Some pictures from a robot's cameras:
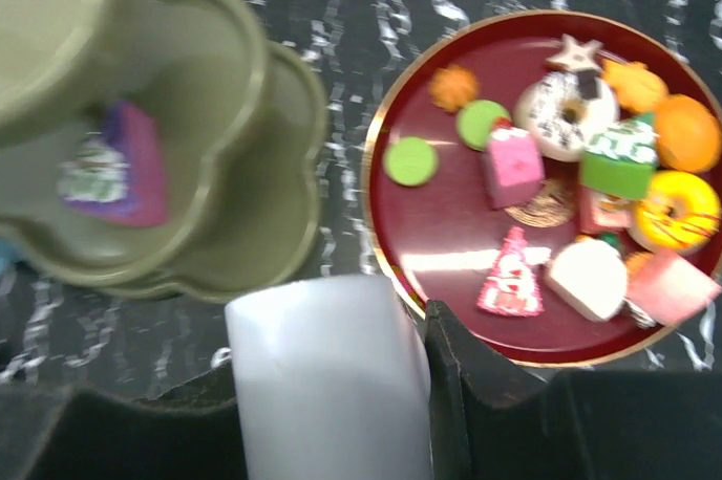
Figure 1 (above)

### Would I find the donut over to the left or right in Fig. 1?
Right.

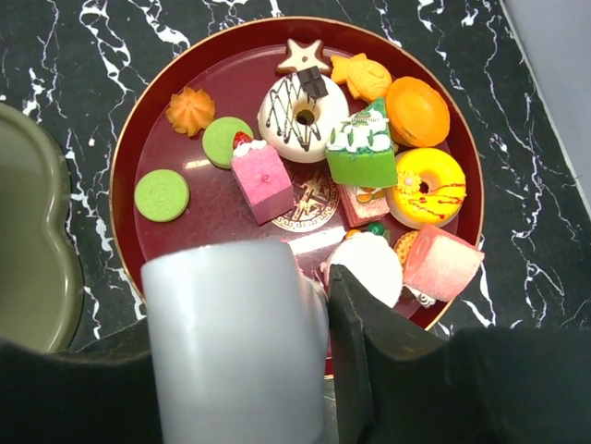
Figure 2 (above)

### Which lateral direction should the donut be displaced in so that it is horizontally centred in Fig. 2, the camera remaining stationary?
Left.

